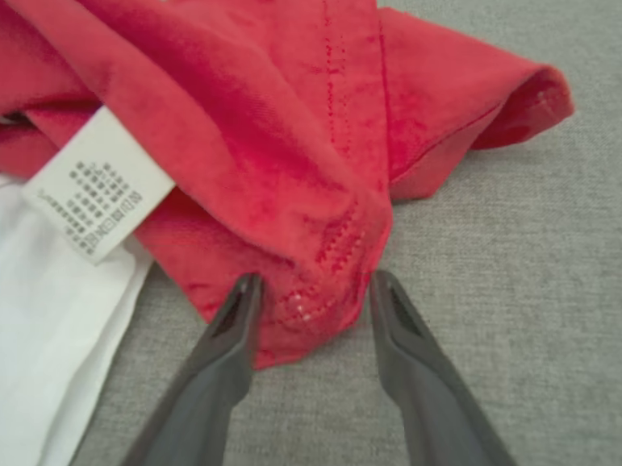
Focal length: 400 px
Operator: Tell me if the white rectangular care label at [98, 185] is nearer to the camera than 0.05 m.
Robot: No.
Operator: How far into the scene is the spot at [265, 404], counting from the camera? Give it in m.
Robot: 0.097 m.
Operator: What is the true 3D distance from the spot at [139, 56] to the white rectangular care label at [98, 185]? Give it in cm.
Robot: 3.4 cm.
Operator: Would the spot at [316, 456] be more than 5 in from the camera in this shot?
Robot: No.
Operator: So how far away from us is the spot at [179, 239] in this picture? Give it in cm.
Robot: 10.3 cm.
